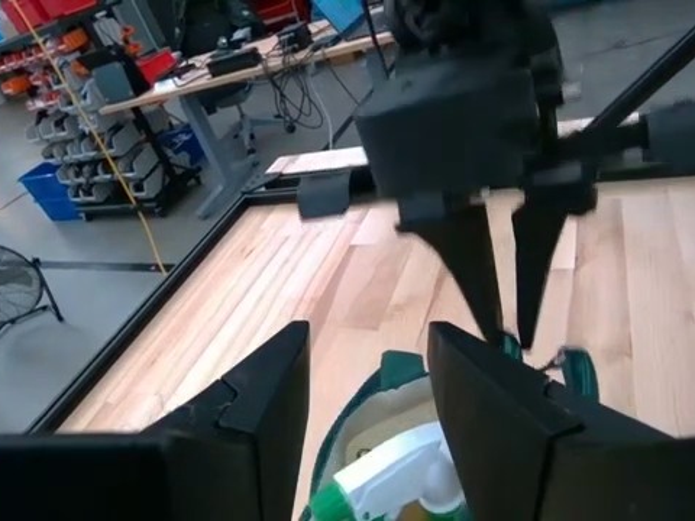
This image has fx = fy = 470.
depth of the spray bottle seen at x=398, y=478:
22 centimetres
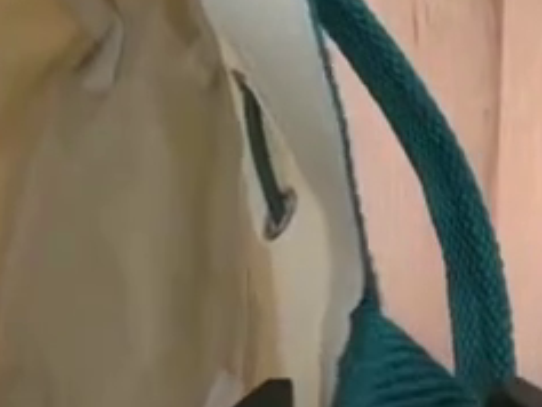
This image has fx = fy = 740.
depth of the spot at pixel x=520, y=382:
10 centimetres
